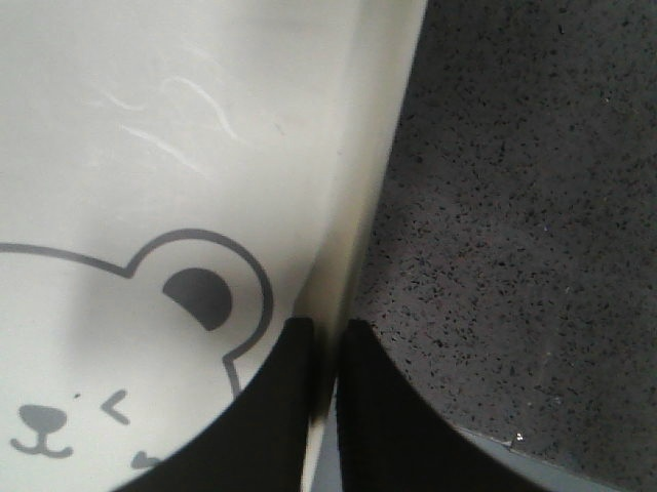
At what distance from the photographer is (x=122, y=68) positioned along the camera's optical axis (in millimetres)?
112

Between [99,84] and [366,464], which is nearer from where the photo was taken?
[366,464]

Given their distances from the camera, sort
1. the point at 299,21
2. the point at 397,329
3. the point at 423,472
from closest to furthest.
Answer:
1. the point at 423,472
2. the point at 299,21
3. the point at 397,329

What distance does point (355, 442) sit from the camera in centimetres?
7.6

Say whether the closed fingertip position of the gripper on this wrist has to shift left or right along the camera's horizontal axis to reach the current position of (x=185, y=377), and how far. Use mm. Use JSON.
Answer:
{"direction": "left", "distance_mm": 37}

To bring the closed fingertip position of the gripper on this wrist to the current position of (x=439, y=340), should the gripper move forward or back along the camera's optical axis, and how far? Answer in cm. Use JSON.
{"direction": "forward", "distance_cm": 12.3}

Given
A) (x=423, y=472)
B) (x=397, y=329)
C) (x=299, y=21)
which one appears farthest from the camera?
(x=397, y=329)

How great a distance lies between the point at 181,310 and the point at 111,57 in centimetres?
6.1

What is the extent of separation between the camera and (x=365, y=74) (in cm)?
11.8

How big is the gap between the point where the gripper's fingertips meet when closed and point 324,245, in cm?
2.7

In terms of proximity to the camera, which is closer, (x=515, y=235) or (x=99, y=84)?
(x=99, y=84)

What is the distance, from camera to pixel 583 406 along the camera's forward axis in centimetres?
25.0

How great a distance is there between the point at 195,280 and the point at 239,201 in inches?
0.94

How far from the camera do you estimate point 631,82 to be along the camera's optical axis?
25.0cm

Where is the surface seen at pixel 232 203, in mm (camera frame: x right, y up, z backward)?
(-24, 6, -124)

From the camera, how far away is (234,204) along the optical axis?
124mm

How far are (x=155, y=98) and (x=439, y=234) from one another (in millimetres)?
160

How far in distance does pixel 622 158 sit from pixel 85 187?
0.781 feet

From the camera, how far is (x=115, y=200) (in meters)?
0.121

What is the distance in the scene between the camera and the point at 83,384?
0.426ft

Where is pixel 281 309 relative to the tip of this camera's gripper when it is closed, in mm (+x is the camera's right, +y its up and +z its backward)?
(-13, 9, -12)

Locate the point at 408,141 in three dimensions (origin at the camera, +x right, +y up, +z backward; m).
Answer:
(0.036, 0.040, -0.240)

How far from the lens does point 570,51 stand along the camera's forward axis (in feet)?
0.812

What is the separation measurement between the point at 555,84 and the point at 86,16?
21.2cm

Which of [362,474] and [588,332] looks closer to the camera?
[362,474]

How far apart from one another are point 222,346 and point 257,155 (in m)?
0.050

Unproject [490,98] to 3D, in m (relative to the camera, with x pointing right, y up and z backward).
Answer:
(0.075, 0.061, -0.244)
